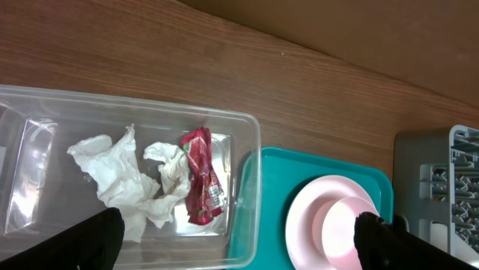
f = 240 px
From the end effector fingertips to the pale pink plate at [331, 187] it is 0.376 metres.
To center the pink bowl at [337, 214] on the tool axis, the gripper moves 0.154 metres to the right and 0.210 metres down.
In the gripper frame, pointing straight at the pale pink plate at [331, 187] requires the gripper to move down.
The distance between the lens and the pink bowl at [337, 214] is 0.384 metres.
